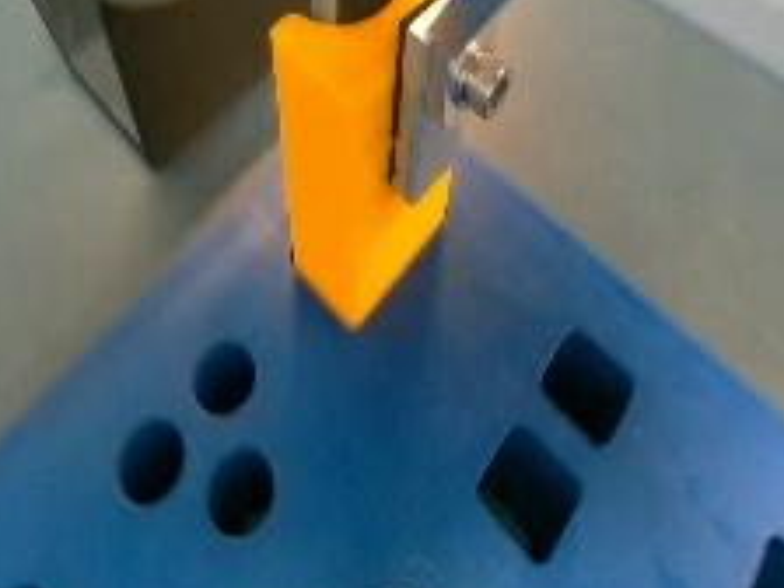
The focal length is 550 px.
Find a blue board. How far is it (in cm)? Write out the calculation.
Location: (519, 470)
Opposite edges: (22, 421), (782, 421)
Apparent size = 782 - 22 = 760 px
True size: about 22.3 cm
Distance from the camera = focal length * true size / apparent size = 550 * 22.3 / 760 = 16.1 cm
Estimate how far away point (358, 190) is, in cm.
13.6
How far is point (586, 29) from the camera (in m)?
0.313
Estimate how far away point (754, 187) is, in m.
0.266
